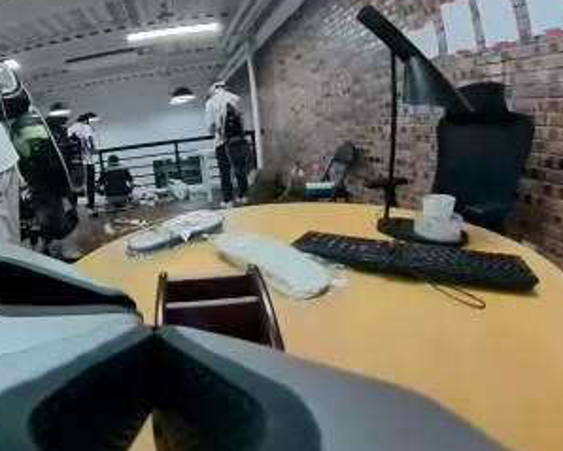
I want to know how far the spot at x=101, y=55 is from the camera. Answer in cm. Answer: 339.5 centimetres or so.
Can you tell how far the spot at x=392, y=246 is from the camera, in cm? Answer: Close to 59.8 centimetres.
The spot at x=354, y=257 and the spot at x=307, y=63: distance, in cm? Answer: ~335.1 centimetres
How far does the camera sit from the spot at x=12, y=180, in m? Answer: The spot at x=12, y=180 sits about 0.704 metres away.
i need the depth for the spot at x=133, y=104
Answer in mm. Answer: 3931 millimetres.
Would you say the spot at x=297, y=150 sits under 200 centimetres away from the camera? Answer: no
